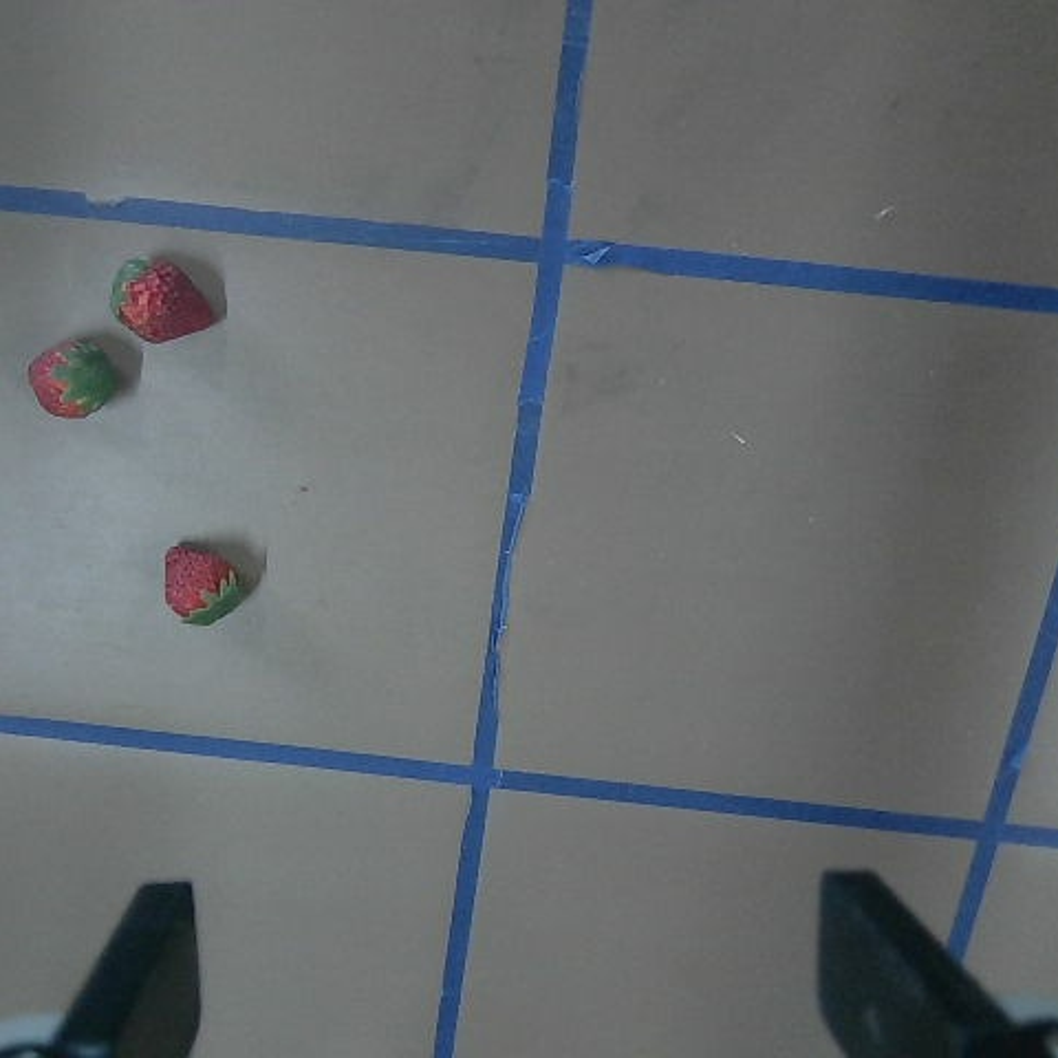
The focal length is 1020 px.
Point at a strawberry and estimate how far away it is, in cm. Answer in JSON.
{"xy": [159, 303], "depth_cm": 39.6}
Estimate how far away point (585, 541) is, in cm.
44.2
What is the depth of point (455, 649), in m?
0.458
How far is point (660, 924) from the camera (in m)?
0.492
